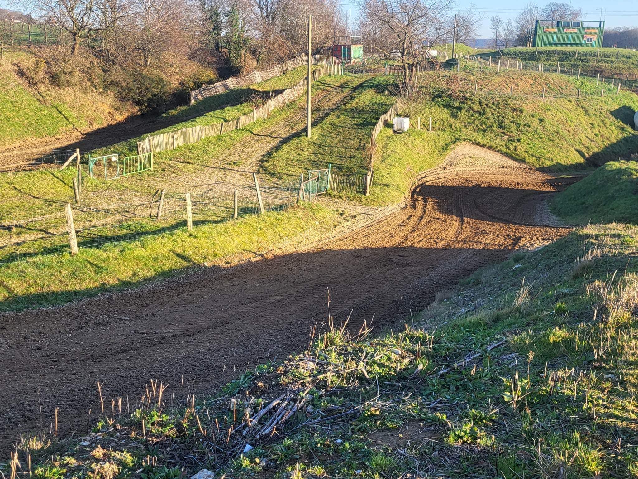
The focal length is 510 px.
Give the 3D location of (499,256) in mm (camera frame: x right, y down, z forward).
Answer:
(6729, 632, 18953)

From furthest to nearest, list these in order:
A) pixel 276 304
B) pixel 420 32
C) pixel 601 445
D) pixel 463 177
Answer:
pixel 420 32 → pixel 463 177 → pixel 276 304 → pixel 601 445

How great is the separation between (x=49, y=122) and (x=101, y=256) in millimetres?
29021

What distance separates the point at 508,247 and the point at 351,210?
24.9 ft

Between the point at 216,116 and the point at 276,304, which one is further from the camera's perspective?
the point at 216,116

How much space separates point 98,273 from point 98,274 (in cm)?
1

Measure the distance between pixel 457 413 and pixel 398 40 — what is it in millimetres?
47634

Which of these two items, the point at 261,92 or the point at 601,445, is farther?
the point at 261,92

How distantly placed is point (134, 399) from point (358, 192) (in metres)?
18.9

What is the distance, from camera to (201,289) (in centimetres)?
1509

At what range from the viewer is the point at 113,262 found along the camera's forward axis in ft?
50.0

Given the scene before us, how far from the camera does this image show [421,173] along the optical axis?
32750 mm

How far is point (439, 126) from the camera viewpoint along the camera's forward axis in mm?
40406

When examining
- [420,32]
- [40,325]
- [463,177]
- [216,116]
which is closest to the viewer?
[40,325]

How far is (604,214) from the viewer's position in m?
22.2

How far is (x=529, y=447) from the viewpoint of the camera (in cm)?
555

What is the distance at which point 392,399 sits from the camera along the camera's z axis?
6.84 m

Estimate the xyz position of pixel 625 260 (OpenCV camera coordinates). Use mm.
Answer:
(6792, 459, 11281)

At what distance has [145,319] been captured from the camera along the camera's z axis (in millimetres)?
12844

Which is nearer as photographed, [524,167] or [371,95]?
[524,167]

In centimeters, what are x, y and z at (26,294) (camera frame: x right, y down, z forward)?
(-760, 143, 1321)

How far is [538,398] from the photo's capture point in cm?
650

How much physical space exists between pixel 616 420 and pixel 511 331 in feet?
10.0
